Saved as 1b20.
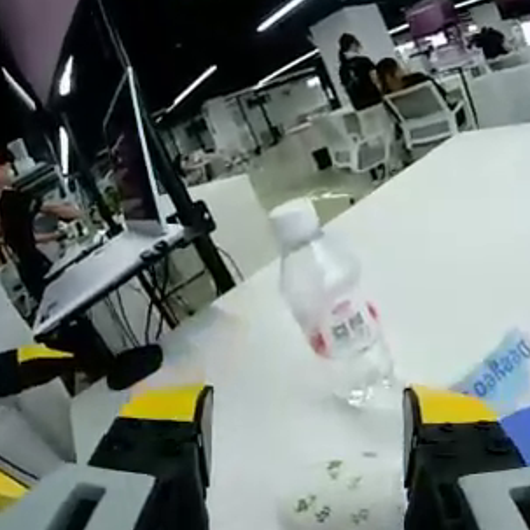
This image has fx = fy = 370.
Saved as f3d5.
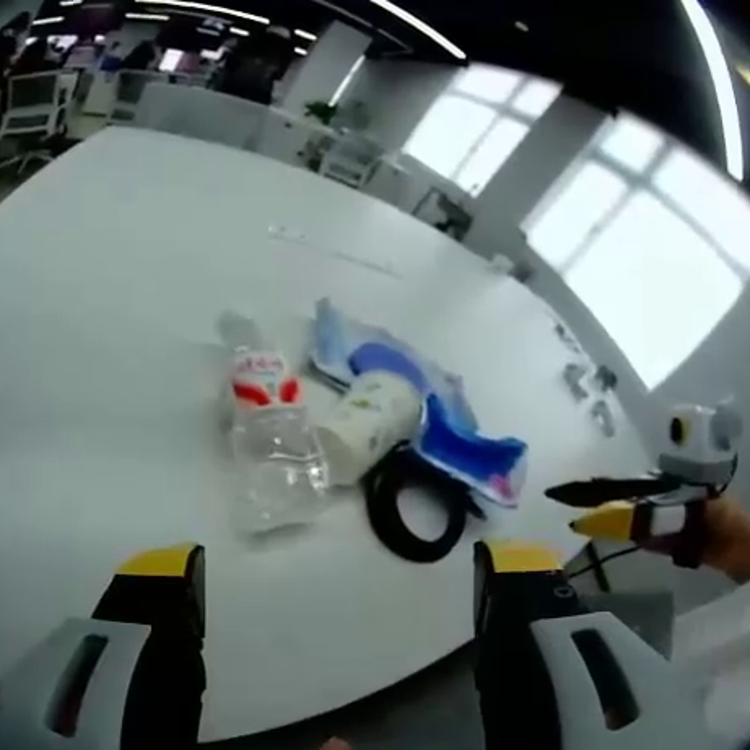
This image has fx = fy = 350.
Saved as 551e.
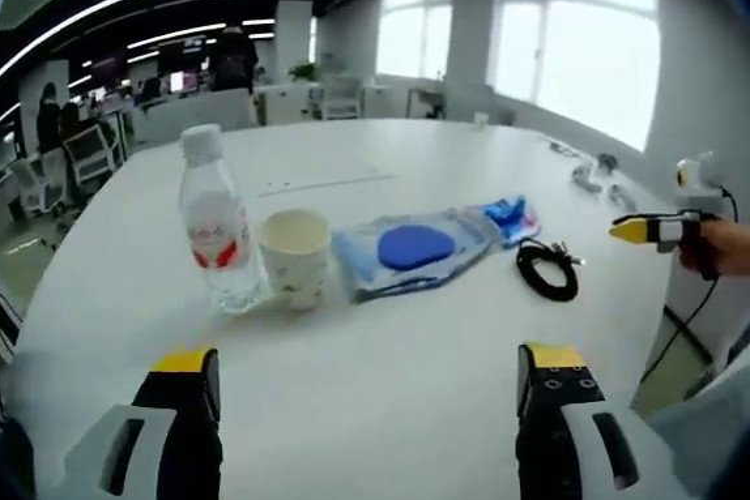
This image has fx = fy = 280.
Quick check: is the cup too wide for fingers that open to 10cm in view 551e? Nope
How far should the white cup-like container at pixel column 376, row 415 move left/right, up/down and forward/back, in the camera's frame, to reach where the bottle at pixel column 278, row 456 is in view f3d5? Left by 6.7cm, down by 2.6cm and back by 2.8cm
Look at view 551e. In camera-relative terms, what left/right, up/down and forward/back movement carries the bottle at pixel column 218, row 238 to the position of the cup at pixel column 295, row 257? Right by 6.0cm, down by 1.6cm and forward by 1.7cm
